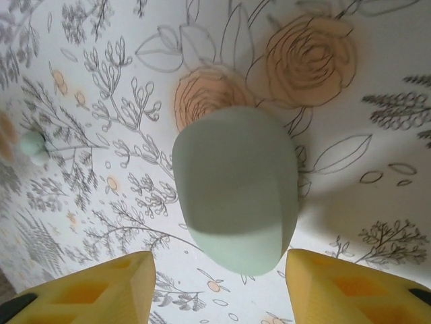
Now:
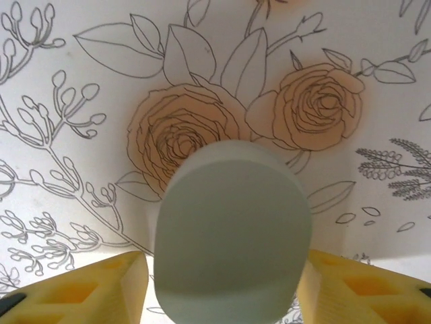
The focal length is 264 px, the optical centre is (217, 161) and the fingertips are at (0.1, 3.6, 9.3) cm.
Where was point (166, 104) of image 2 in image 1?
[191, 87]
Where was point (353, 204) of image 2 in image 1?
[376, 161]
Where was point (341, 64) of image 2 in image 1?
[318, 12]
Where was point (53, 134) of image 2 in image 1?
[139, 121]
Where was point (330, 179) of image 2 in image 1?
[340, 135]
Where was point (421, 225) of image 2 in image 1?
out of view
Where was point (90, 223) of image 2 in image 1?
[169, 181]
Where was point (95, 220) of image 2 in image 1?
[171, 179]
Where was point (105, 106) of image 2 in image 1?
[159, 96]
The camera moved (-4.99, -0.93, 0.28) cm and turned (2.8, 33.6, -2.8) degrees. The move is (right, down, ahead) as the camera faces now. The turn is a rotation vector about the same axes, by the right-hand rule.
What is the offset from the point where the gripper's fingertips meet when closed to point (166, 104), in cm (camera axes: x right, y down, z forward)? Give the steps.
Same point in image 1: (191, 87)
Lens distortion: small
Corrected for the turn = (191, 87) rotated by (-2.8, -33.6, 2.8) degrees = (9, 77)
Disparity in x = 9 − 166 = -157 px
Pixels from centre = 9 − 217 = -208 px
Depth = (focal length × move right − pixels from centre × move ahead) / disparity = (264 × (-4.99) − (-208) × 0.28) / (-157) = (-1317.36 − (-58.24)) / (-157) = -1259.12 / (-157) = 8.0 cm
Right of the camera = (x − centre x) × depth / focal length = (166 − 217) × 8.0 / 264 = -1.5 cm
Down from the camera = (y − centre y) × depth / focal length = (104 − 161) × 8.0 / 264 = -1.7 cm
From the fingertips = (right, down, depth) − fingertips = (-1.5, -1.7, 8.0) − (0.1, 3.6, 9.3) = (-1.6, -5.3, -1.3) cm
Between the fingers? no
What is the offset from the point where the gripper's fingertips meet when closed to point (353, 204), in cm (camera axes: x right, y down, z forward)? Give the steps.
Same point in image 1: (376, 161)
Lens distortion: small
Corrected for the turn = (376, 161) rotated by (-2.8, -33.6, 2.8) degrees = (205, 176)
Disparity in x = 205 − 353 = -148 px
Pixels from centre = 205 − 217 = -12 px
Depth = (focal length × move right − pixels from centre × move ahead) / disparity = (264 × (-4.99) − (-12) × 0.28) / (-148) = (-1317.36 − (-3.36)) / (-148) = -1314 / (-148) = 8.9 cm
Right of the camera = (x − centre x) × depth / focal length = (353 − 217) × 8.9 / 264 = 4.6 cm
Down from the camera = (y − centre y) × depth / focal length = (204 − 161) × 8.9 / 264 = 1.4 cm
From the fingertips = (right, down, depth) − fingertips = (4.6, 1.4, 8.9) − (0.1, 3.6, 9.3) = (4.5, -2.2, -0.4) cm
Between the fingers? no
